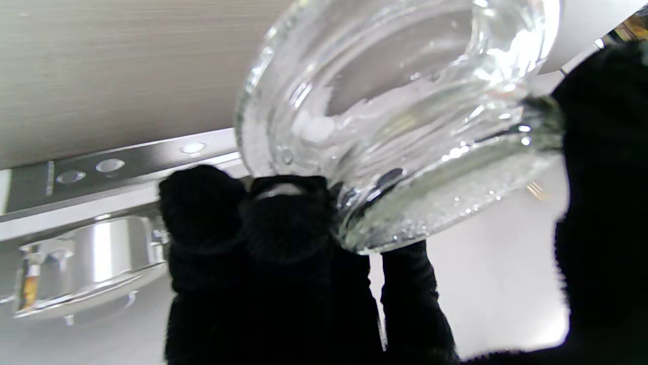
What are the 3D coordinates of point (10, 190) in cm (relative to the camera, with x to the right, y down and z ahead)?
(-37.9, 1.2, 32.0)

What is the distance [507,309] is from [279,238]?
41.8 cm

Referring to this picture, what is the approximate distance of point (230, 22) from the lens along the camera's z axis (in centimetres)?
27.3

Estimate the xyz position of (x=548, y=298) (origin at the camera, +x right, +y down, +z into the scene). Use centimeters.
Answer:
(31.3, 17.0, 39.3)

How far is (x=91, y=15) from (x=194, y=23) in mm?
77

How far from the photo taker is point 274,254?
0.206ft

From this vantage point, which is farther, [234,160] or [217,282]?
[234,160]

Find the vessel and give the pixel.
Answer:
[395, 116]

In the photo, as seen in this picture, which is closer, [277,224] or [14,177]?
[277,224]

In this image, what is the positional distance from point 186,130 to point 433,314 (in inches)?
15.81

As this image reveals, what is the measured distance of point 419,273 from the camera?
117mm

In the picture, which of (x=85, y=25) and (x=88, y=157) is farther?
(x=88, y=157)

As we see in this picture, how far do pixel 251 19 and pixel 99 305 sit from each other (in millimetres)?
334

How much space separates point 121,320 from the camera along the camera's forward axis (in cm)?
28.0

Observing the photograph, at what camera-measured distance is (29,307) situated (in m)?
0.271

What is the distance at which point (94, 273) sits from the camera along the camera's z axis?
0.298m

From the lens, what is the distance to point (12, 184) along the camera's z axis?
1.065 feet

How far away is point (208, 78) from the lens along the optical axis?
1.077 feet
